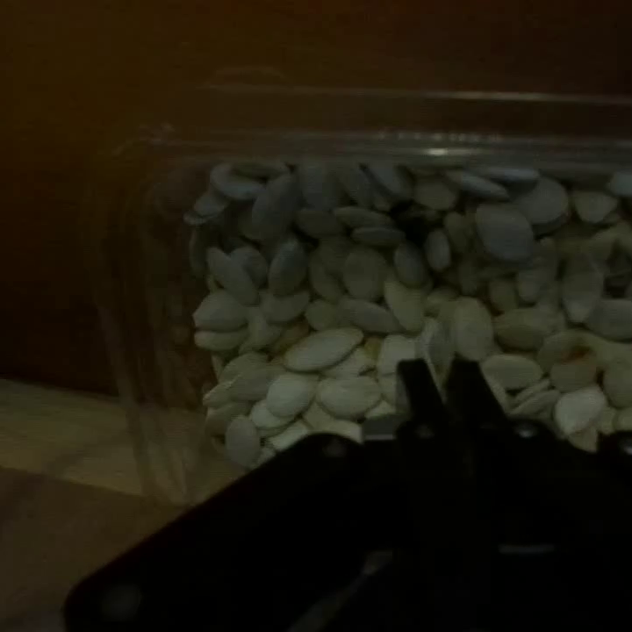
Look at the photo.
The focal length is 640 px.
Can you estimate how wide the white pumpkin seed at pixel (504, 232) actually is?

About 15 millimetres.

